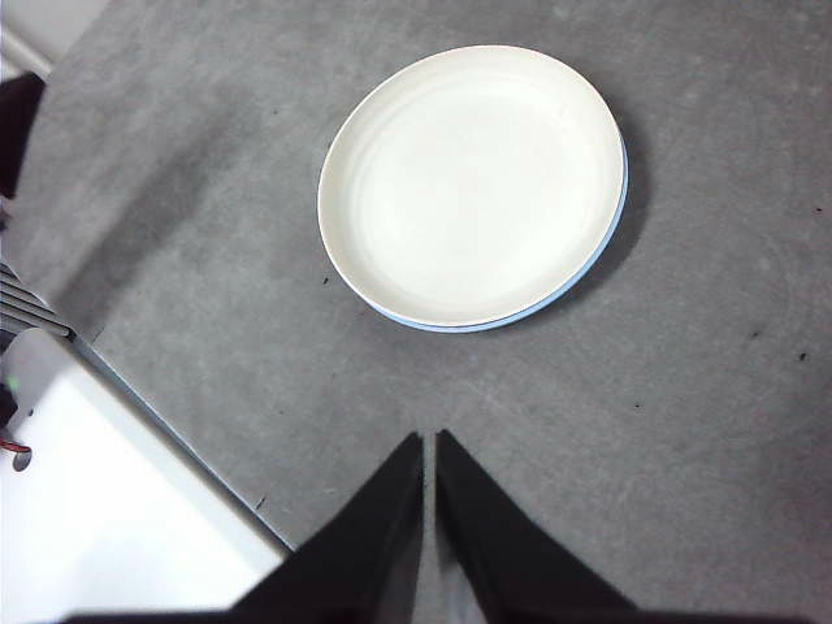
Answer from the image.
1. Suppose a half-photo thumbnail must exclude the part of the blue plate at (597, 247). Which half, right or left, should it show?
left
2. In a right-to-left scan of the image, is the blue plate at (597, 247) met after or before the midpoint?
before
